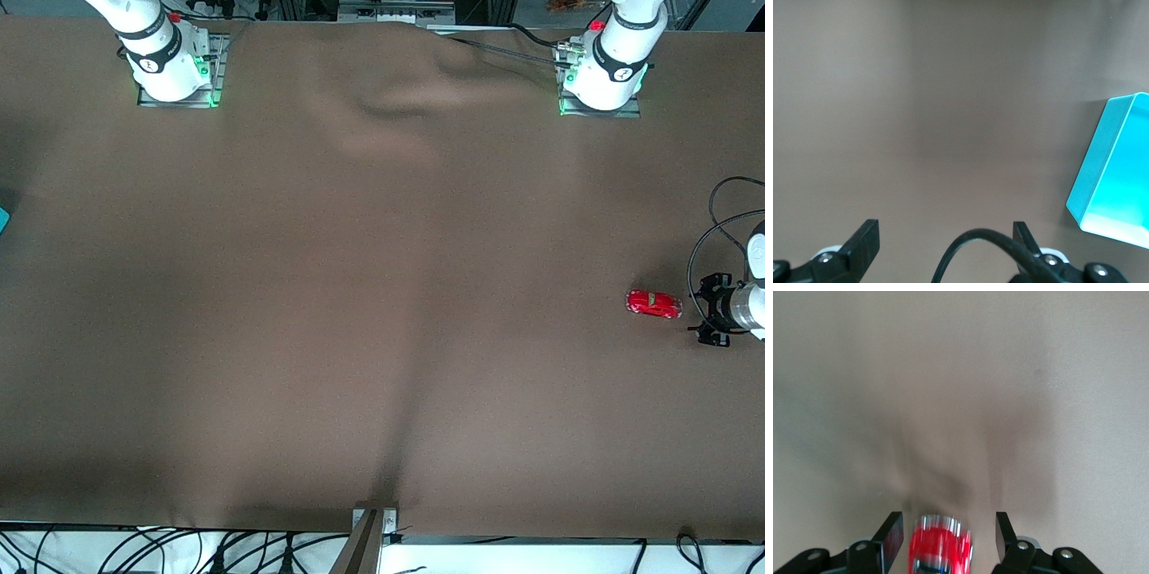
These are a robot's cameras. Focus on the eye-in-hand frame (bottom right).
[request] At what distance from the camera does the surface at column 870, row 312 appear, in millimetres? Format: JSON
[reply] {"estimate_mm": 154}
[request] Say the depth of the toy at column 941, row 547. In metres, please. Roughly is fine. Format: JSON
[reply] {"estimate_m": 0.16}
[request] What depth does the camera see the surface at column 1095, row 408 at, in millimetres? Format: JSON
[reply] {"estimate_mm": 134}
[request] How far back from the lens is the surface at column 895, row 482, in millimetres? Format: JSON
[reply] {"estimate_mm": 175}
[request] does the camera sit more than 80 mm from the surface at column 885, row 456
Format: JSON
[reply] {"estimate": true}
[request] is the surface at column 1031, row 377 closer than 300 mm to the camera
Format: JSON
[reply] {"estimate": true}
